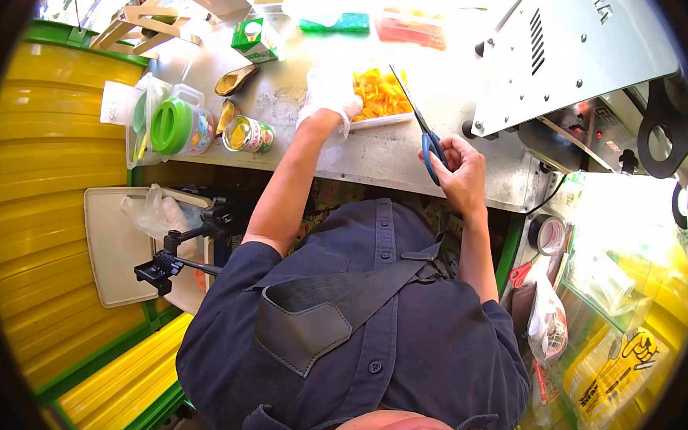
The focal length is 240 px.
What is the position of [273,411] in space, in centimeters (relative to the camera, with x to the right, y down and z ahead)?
(-5.7, 16.0, 13.6)

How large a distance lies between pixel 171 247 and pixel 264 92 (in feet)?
1.341

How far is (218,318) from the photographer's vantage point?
0.211 meters

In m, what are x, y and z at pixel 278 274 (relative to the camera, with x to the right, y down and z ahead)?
(-0.077, 0.070, 0.267)

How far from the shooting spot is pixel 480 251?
33.5 cm

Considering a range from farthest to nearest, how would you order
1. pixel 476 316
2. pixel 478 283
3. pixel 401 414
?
pixel 478 283 > pixel 476 316 > pixel 401 414

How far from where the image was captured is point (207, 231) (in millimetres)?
482

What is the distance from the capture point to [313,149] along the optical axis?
0.339m

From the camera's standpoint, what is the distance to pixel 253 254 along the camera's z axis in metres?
0.329

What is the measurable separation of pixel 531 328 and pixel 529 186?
0.338 meters

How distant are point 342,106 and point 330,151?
17.7 cm

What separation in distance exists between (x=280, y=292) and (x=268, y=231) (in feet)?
0.497

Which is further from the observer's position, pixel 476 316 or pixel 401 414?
pixel 476 316

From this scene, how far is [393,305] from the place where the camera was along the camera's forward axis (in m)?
0.223

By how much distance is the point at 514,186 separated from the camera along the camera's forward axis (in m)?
0.433

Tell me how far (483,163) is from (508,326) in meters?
0.262

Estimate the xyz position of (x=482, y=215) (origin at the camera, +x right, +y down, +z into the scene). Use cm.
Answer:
(21.7, 0.2, 32.6)

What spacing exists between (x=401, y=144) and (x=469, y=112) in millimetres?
175

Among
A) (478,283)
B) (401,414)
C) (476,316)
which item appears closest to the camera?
(401,414)

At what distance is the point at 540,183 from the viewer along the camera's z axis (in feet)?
1.362

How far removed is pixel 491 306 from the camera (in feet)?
1.088

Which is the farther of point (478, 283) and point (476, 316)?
point (478, 283)
